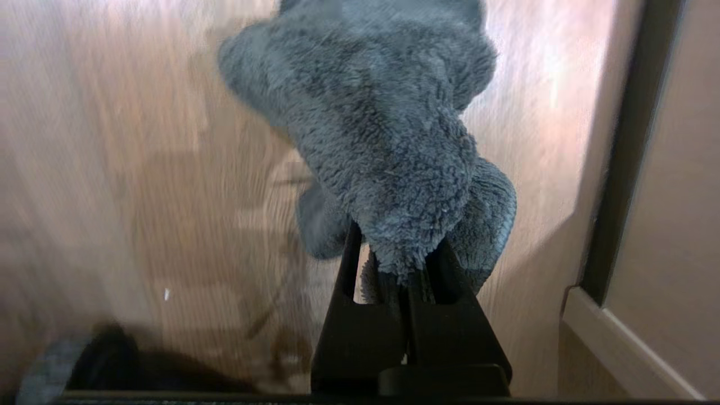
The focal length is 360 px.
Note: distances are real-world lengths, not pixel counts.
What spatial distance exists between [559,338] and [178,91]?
66.9cm

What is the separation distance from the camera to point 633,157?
0.42 metres

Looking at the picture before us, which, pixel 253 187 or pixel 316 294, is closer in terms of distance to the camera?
pixel 253 187

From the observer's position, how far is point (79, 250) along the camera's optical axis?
18.11 inches

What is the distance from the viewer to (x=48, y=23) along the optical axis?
1.227 feet

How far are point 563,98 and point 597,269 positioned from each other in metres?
0.24

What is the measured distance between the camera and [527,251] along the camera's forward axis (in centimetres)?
51.8

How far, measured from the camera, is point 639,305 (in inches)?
16.54

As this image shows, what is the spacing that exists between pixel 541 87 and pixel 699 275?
25.9cm

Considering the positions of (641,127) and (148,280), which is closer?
(641,127)

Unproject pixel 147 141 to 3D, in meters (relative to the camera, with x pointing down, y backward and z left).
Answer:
(-0.064, -0.420, 0.244)

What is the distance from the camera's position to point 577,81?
0.44 m

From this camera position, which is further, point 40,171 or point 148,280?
point 148,280

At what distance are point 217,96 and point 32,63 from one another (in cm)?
19.2

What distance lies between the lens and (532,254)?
0.52m

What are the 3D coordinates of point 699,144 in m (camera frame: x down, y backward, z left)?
(-0.050, -0.345, -0.338)

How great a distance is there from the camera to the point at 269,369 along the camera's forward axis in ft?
1.79
